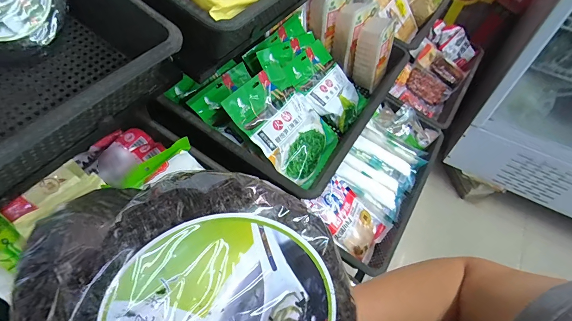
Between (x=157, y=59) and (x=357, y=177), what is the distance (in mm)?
656

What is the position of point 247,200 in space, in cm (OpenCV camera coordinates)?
(-2.3, 2.4, 19.0)

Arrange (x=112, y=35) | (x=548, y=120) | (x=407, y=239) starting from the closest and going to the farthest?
(x=112, y=35) → (x=548, y=120) → (x=407, y=239)

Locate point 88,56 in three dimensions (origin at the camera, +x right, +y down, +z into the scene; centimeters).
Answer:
(-29.3, -15.4, 47.1)

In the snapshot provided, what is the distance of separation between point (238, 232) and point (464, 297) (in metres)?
0.272

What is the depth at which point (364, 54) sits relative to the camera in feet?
2.671

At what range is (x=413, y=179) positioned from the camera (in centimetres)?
94.7

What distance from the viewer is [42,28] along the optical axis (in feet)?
1.383

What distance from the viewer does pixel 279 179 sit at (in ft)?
1.926

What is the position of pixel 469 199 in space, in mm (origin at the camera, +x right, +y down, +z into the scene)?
(1000, 211, 1726)

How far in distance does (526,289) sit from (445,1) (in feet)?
3.307

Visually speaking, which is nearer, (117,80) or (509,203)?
(117,80)

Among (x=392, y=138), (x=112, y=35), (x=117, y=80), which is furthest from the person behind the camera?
(x=392, y=138)

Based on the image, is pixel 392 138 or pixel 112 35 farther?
pixel 392 138

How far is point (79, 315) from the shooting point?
16.5cm

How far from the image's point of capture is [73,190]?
48.2 cm

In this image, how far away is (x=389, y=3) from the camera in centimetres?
93.6

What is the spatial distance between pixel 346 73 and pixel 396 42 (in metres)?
0.183

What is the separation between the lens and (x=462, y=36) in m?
1.278

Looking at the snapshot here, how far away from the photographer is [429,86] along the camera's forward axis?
49.07 inches

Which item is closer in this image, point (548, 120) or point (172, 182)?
point (172, 182)

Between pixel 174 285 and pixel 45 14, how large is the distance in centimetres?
44.1

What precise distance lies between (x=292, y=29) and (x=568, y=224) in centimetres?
172.7
